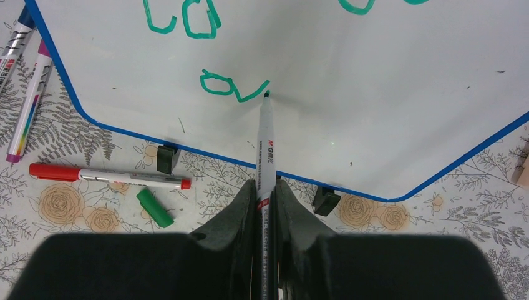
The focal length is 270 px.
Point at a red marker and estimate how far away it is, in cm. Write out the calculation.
Location: (48, 172)
Opposite edges: (29, 170), (190, 185)
Size in pixels = √((190 − 29)² + (185 − 170)²) = 162 px
Actual size ≈ 14.2 cm
Depth = focal length × actual size ÷ size in pixels = 270 × 14.2 ÷ 162 = 23.7 cm
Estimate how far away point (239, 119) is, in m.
0.201
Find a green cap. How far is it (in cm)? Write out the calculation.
Location: (149, 203)
Opposite edges: (140, 192), (168, 225)
Size in pixels = √((168 − 140)² + (225 − 192)²) = 43 px
Actual size ≈ 4.0 cm
Depth = focal length × actual size ÷ size in pixels = 270 × 4.0 ÷ 43 = 25.1 cm
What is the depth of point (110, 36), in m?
0.157
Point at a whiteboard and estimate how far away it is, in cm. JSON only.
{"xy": [397, 97], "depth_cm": 16.6}
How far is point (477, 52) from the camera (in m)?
0.136
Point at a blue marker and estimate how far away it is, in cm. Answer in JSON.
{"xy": [19, 39], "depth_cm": 23.3}
